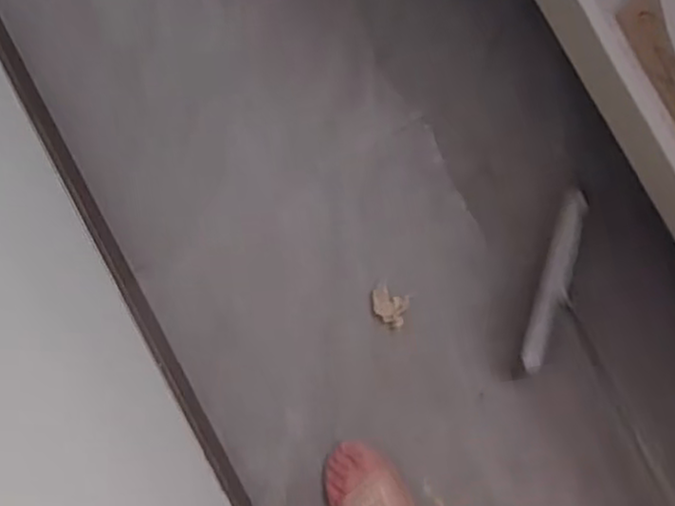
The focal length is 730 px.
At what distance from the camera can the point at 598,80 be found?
99.8 centimetres

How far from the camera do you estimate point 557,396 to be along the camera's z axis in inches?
46.00

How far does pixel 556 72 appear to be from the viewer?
3.780ft

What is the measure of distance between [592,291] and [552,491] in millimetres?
336

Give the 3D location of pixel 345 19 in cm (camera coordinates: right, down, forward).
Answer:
(1.2, -35.7, 112.8)

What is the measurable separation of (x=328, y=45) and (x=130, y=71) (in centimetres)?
31.3

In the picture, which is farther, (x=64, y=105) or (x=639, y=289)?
(x=639, y=289)

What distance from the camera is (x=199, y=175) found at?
1.144m

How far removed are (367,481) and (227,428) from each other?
0.229 m

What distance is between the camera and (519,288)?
3.807 feet

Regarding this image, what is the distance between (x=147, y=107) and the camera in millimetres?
1137

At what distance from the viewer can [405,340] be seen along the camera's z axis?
1153 millimetres

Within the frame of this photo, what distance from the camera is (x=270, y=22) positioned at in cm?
112.2

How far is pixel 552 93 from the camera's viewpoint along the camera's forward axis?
1.153m

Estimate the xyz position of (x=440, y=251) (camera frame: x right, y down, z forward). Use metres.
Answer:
(0.160, -0.002, 1.157)

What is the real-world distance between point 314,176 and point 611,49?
45.8 centimetres

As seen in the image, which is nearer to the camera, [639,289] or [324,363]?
[324,363]

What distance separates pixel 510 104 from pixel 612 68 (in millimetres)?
229

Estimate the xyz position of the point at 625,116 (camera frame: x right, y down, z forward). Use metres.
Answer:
(0.372, -0.177, 0.972)

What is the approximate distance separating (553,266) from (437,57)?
0.373 m
